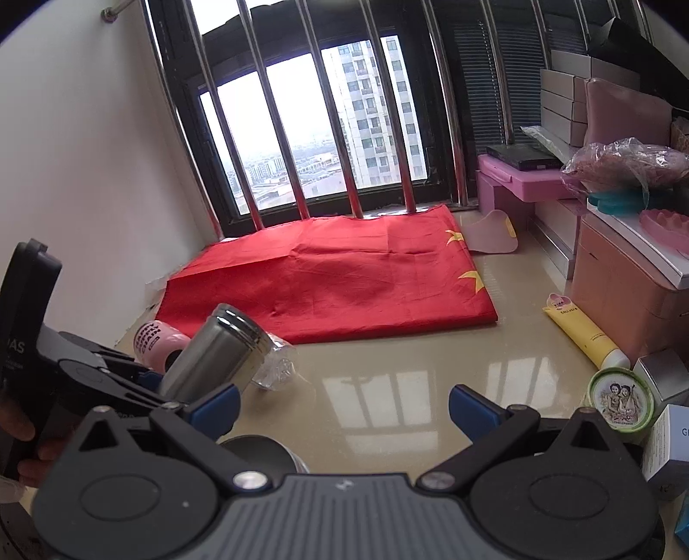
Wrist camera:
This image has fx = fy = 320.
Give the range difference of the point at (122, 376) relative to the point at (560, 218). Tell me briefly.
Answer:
Something like -216 mm.
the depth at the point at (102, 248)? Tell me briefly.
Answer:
The point at (102, 248) sits about 566 mm away.
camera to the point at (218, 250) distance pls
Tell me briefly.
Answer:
Depth: 747 mm.
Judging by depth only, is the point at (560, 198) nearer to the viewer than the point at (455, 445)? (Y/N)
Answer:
N.
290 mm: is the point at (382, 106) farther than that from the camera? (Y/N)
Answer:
Y.
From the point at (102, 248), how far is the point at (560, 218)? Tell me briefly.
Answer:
It's about 926 mm.
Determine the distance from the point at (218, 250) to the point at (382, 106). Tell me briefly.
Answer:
My estimate is 529 mm.
